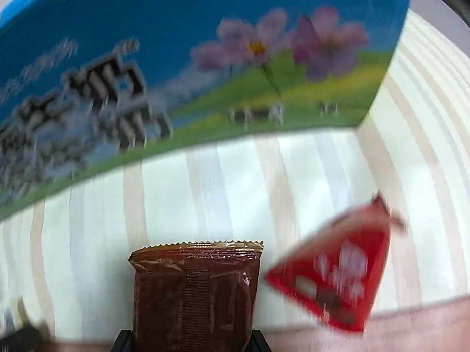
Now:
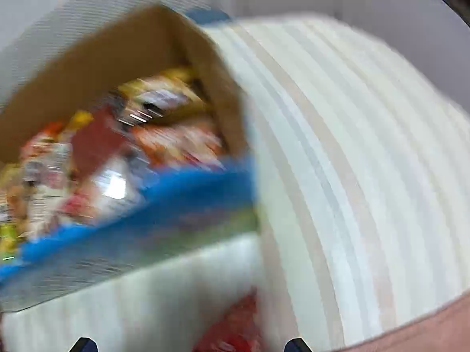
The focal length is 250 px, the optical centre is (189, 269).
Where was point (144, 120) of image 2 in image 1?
out of view
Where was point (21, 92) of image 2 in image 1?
out of view
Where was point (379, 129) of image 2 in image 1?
out of view
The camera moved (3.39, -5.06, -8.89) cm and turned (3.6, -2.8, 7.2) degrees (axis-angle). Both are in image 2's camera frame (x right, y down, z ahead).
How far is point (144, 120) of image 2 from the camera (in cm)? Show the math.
Same point in image 1: out of view, so can't triangulate
Depth ≈ 18.3 cm
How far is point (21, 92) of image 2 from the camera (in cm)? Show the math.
Same point in image 1: out of view, so can't triangulate
Depth ≈ 19.7 cm
